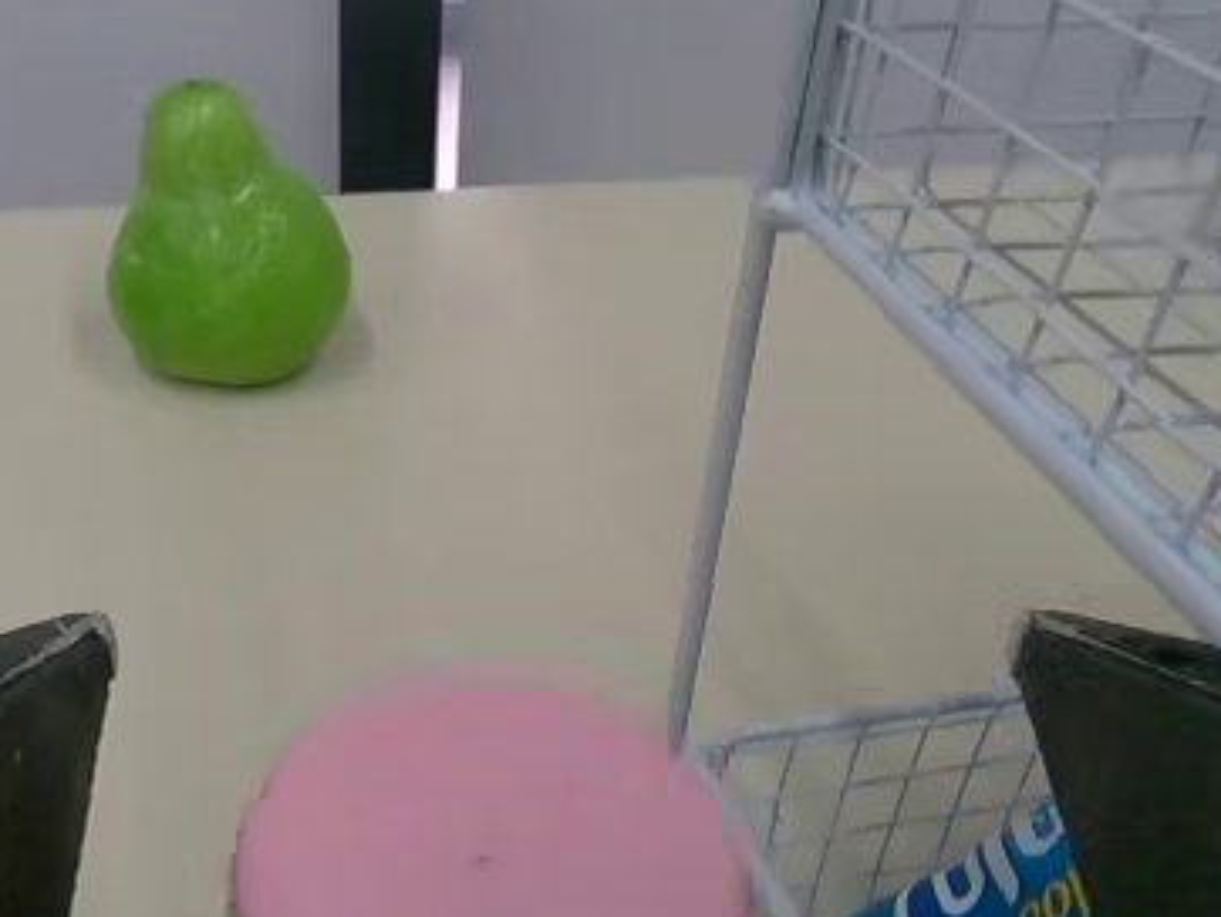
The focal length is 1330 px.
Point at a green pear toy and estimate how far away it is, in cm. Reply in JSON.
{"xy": [231, 251], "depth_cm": 38.3}
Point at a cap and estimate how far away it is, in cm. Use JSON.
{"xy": [494, 901], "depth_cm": 7.0}
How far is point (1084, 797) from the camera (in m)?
0.091
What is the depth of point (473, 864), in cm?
7.2
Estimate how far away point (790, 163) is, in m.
0.162
